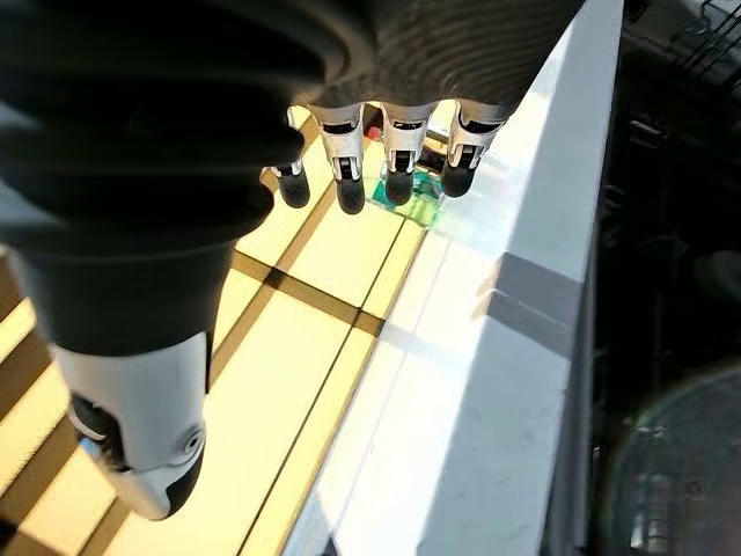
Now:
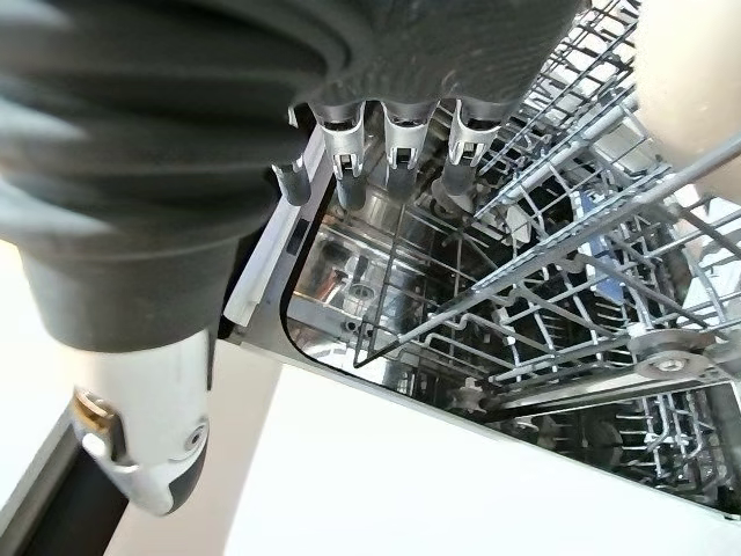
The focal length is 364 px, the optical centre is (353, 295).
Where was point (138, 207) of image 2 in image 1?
on the gripper
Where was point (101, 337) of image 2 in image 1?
on the gripper
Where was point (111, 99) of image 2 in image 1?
on the gripper
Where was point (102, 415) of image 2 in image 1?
on the gripper
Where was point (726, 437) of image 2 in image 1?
out of view
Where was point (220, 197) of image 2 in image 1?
on the gripper
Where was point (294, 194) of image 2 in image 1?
on the gripper
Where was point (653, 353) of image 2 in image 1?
out of view
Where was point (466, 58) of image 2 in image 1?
on the gripper
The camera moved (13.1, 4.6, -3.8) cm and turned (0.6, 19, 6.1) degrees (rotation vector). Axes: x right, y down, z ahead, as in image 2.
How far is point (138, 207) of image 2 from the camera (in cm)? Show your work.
Same point in image 1: it moves with the camera, so can't triangulate
Estimated depth ≈ 5.0 cm
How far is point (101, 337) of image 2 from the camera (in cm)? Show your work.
Same point in image 1: it moves with the camera, so can't triangulate
Estimated depth ≈ 6.1 cm
